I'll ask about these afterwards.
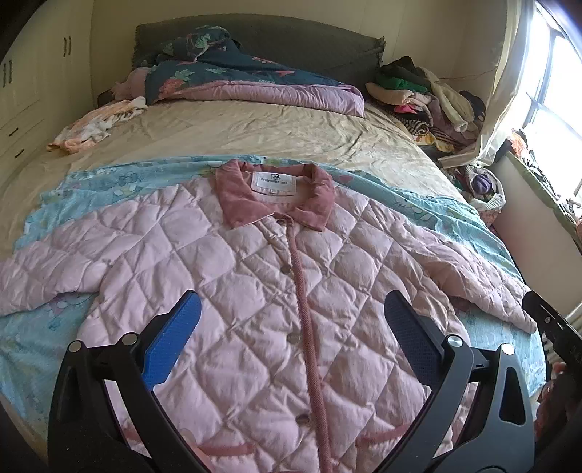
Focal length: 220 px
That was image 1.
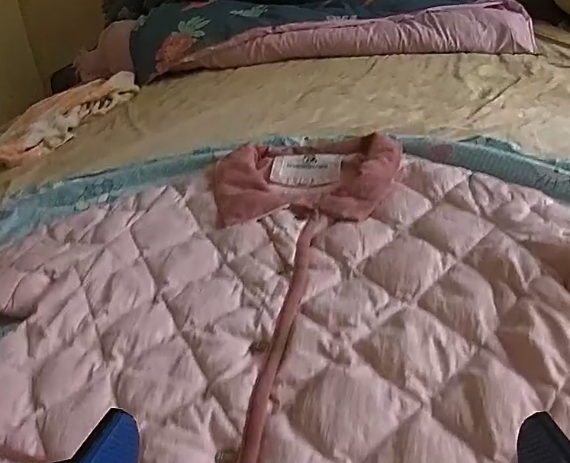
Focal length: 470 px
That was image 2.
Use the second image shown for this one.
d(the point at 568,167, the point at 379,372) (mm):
417
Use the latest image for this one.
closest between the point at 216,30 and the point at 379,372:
point at 379,372
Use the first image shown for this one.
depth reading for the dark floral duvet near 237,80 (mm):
909
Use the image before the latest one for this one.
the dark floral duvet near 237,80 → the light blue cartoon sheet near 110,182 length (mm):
841
